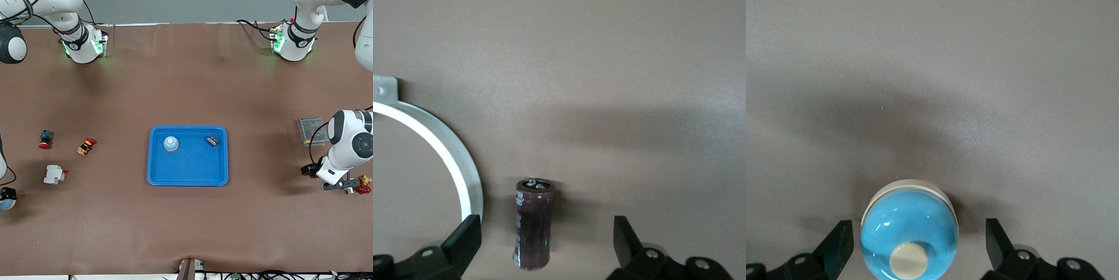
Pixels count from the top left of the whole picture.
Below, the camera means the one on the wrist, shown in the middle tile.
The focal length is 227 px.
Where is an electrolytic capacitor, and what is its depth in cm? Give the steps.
Location: (534, 225)
Edge pixels: (516, 223), (551, 225)
Size in pixels = sqrt((551 - 516)^2 + (225 - 223)^2) = 35 px
Physical size ≈ 2.5 cm
Distance from the camera = focal length * physical size / size in pixels = 227 * 2.5 / 35 = 16.2 cm
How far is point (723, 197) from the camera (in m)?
0.171
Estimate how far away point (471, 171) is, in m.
0.176
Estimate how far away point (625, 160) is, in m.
0.174
